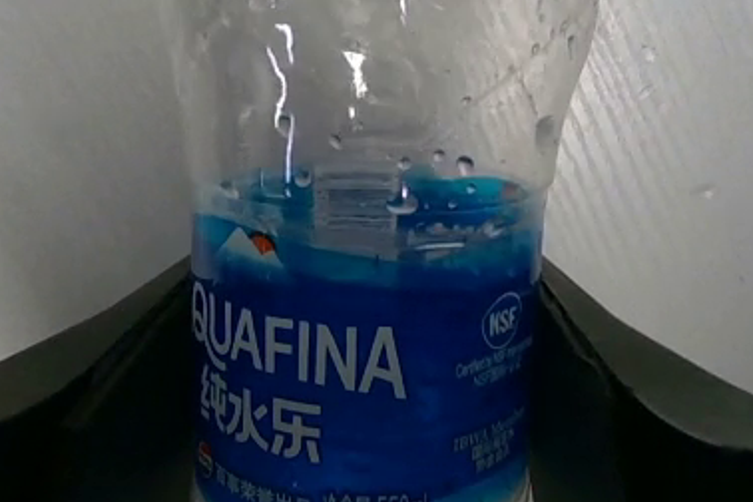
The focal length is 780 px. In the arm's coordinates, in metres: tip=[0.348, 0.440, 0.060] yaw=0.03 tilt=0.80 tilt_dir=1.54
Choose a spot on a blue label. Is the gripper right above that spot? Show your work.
Blue label: pixel (365, 377)
Where the gripper would land: (370, 265)
Error right in the image ≈ -0.001 m
Error up in the image ≈ -0.004 m
Image right, in the arm's axes = (cos(yaw), sin(yaw)) = (cos(0.03), sin(0.03)) = (1.000, 0.030)
Image up, in the arm's axes = (-sin(yaw), cos(yaw)) = (-0.030, 1.000)
Move = error right × image right + error up × image up = -0.001 × (1.000, 0.030) + (-0.004) × (-0.030, 1.000) = (-0.001, -0.004) m
Target = tip + move = (0.348, 0.440) + (-0.001, -0.004) = (0.347, 0.436) m
Length of the move = √((-0.001)² + (-0.004)²) = 0.004 m
Lined up (within 0.02 m)? 0.004 < 0.02, so yes
